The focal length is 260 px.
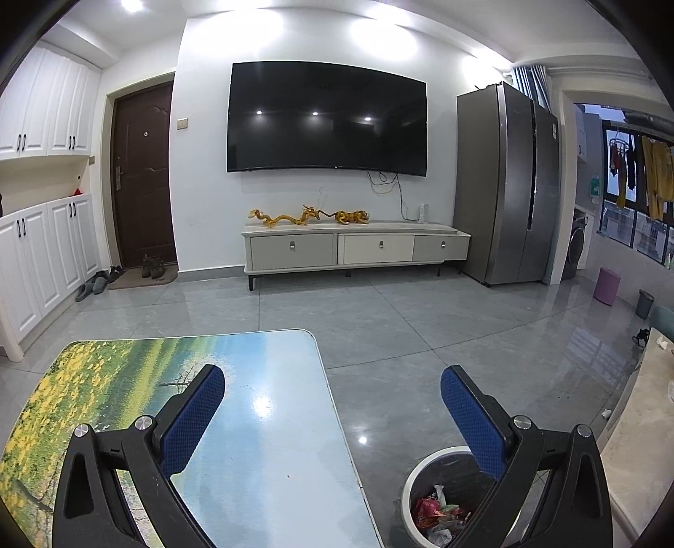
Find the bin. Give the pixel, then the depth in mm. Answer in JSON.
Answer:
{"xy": [415, 476], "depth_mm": 370}

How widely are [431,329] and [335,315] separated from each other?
1.796 feet

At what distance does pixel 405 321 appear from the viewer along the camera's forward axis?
1416 mm

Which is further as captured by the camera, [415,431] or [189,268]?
[189,268]

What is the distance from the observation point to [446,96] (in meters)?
1.69

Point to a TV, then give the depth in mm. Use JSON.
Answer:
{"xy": [327, 116], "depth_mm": 1567}

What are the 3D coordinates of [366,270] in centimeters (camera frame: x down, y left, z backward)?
(-19.6, -28.0, -217.4)

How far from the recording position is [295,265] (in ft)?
5.78

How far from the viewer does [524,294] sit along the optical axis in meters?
1.83

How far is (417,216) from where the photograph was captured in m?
2.12

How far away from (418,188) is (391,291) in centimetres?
97.0

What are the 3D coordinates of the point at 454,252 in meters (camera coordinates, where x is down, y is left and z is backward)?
(-0.351, -1.044, -2.036)

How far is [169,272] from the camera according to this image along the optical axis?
203.8 cm

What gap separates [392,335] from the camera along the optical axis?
4.246 feet

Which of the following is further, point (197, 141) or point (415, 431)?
point (197, 141)

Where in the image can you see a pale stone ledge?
(645, 422)

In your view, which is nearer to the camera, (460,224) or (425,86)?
(425,86)

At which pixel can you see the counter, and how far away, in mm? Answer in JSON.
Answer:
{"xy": [270, 422], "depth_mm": 280}

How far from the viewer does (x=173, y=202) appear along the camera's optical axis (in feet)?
5.30

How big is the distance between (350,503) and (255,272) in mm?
1642

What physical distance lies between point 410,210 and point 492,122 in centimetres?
110.3

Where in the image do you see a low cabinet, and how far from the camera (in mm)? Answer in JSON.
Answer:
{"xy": [356, 249], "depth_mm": 1828}
